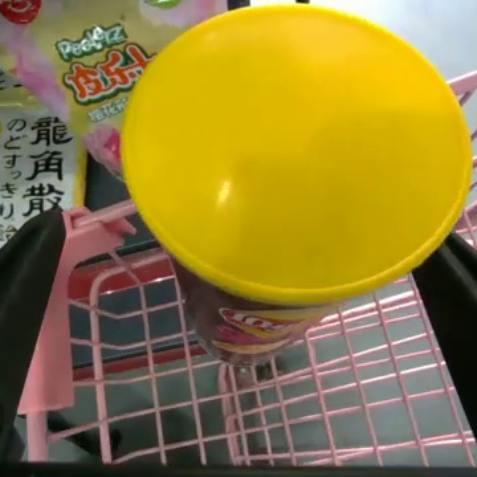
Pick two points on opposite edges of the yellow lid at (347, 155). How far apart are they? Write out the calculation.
Physical size ≈ 6.5 cm
Edges: (122, 155), (472, 155)
Apparent size = 472 − 122 = 350 px
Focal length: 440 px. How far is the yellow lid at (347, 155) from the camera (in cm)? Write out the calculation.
Depth = focal length × physical size / apparent size = 440 × 6.5 / 350 = 8.2 cm
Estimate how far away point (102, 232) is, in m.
0.190
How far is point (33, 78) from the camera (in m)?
0.315
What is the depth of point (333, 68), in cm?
8.8
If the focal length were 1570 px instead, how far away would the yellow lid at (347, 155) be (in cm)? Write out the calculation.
Depth = focal length × physical size / apparent size = 1570 × 6.5 / 350 = 29.2 cm
